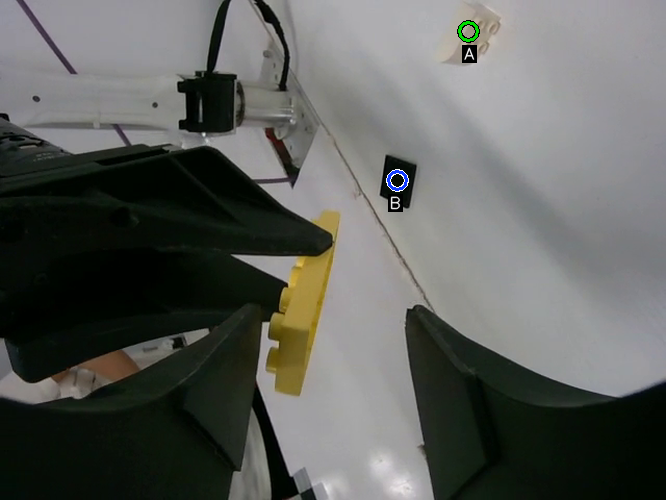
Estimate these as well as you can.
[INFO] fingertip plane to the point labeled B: 27 cm
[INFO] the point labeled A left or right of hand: Right
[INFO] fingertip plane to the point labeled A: 26 cm
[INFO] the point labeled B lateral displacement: Right by 7 cm
